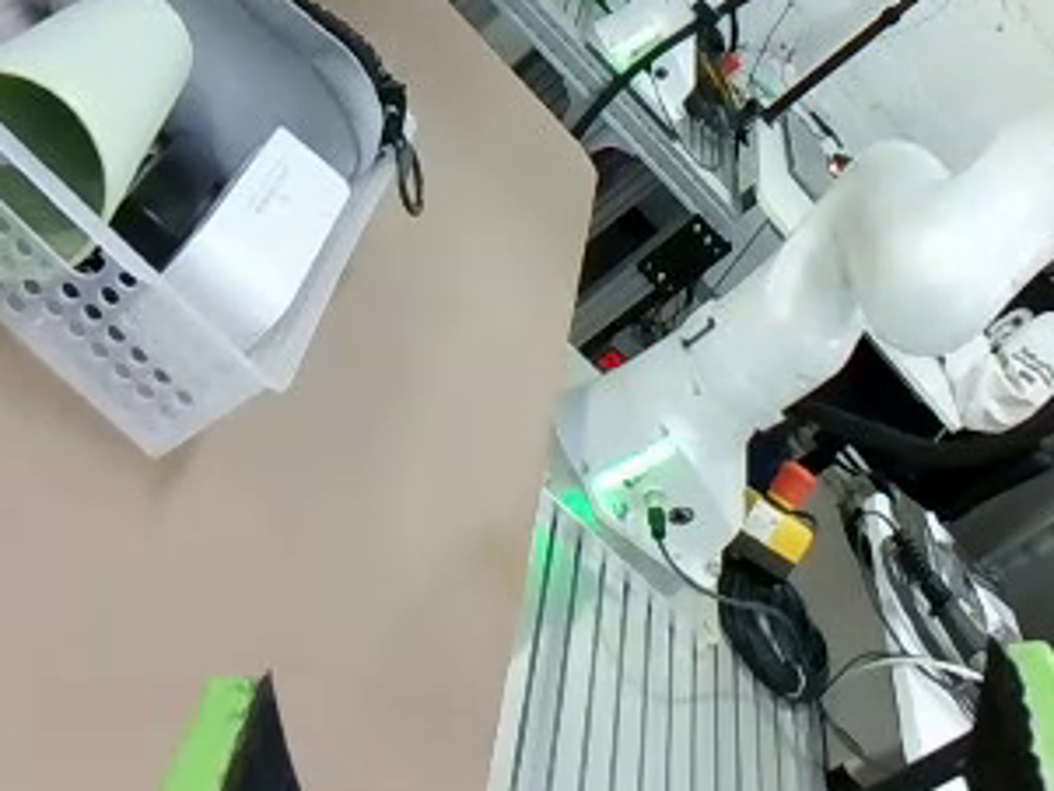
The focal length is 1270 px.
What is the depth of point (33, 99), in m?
0.466
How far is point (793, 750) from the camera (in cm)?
108.5
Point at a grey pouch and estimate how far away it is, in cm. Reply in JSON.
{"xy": [281, 57], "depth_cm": 62.0}
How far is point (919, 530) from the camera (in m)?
1.352
